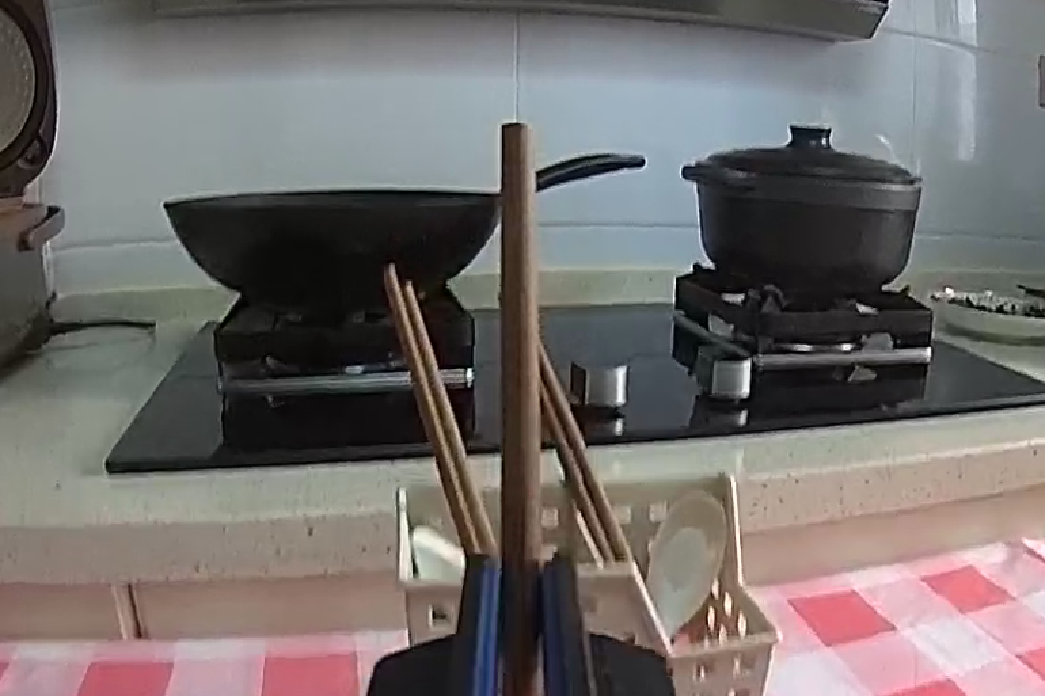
Measuring sideways from the black pot at (800, 215), which edge of the frame, right or left, could a ruler reach only in the longest distance?
left
Which way should the camera turn, left or right, for the black wok to leave the frame before whatever is at the centre of the current view does?
right
